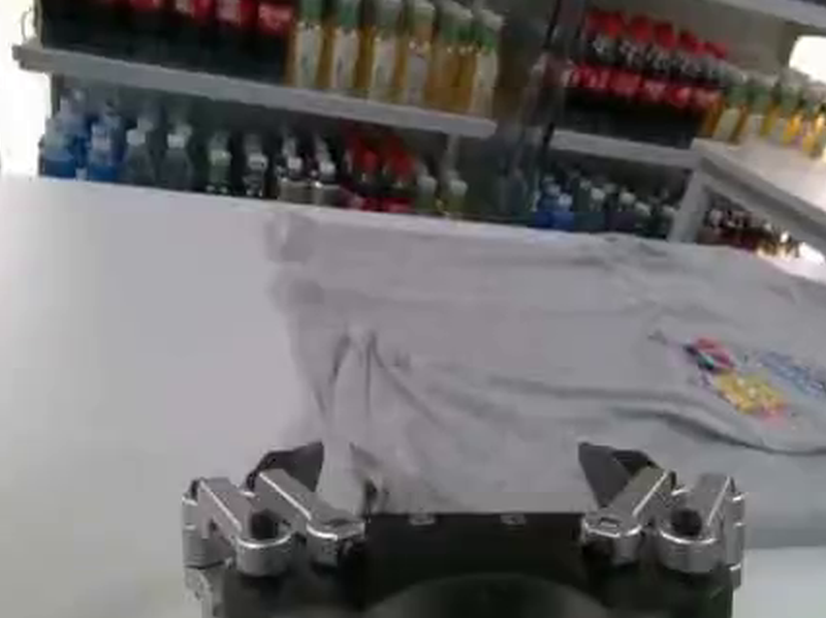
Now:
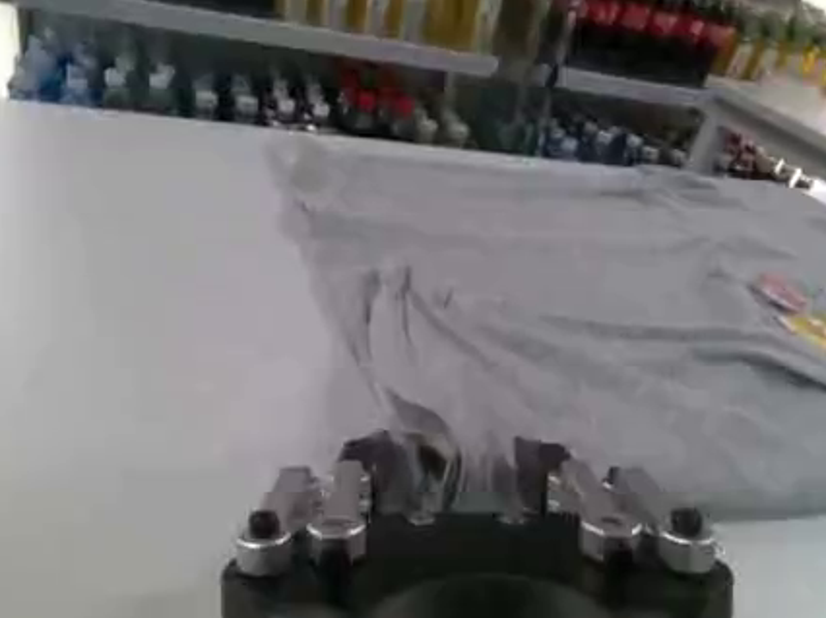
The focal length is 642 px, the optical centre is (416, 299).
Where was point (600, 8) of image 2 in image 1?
[591, 75]
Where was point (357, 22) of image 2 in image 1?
[363, 88]
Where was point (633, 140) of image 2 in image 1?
[626, 197]
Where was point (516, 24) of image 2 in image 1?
[512, 90]
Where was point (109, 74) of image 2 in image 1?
[131, 134]
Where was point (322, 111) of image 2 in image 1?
[328, 169]
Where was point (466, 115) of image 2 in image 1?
[465, 172]
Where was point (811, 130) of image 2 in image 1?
[786, 193]
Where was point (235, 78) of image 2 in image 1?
[247, 137]
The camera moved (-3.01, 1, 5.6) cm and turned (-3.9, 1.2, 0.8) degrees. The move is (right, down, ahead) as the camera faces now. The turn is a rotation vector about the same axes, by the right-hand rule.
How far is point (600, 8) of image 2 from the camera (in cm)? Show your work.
In image 1: (591, 75)
Lens distortion: small
With the camera's turn undone = (591, 75) rotated by (3.9, -1.2, -0.8) degrees = (578, 24)
Shift in x = 578 − 600 = -22 px
Pixels from centre = 578 − 416 = 162 px
Depth = (focal length × move right − pixels from centre × move ahead) ÷ shift = (642 × (-3.01) − 162 × 5.6) ÷ (-22) = (-1932.42 − 907.2) ÷ (-22) = -2839.62 ÷ (-22) = 129.1 cm
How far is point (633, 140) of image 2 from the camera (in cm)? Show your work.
In image 1: (626, 197)
Lens distortion: small
With the camera's turn undone = (626, 197) rotated by (3.9, -1.2, -0.8) degrees = (612, 150)
Shift in x = 612 − 633 = -21 px
Pixels from centre = 612 − 416 = 196 px
Depth = (focal length × move right − pixels from centre × move ahead) ÷ shift = (642 × (-3.01) − 196 × 5.6) ÷ (-21) = (-1932.42 − 1097.6) ÷ (-21) = -3030.02 ÷ (-21) = 144.3 cm
